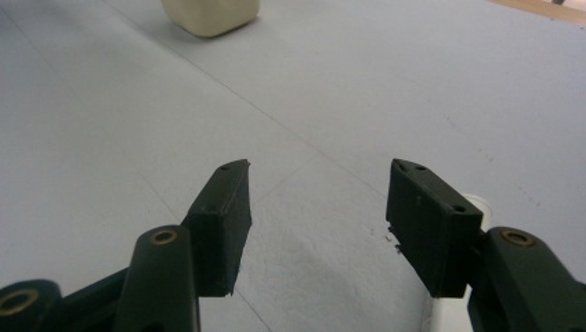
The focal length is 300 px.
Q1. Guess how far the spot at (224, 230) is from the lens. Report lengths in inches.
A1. approximately 2.9in

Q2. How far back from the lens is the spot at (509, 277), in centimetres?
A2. approximately 5.5cm

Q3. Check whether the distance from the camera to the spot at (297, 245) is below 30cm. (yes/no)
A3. yes

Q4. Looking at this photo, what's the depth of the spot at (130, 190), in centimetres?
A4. approximately 18.0cm

